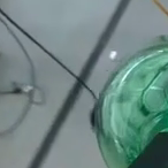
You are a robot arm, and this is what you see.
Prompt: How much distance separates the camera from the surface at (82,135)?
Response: 175.7 cm from the camera.

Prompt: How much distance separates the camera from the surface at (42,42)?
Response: 231.9 cm from the camera.

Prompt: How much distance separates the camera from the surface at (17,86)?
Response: 221.9 cm from the camera.

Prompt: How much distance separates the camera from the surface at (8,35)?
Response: 255.8 cm from the camera.

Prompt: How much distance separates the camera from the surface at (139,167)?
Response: 8.0 cm from the camera.

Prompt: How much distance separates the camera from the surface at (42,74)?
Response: 216.1 cm from the camera.

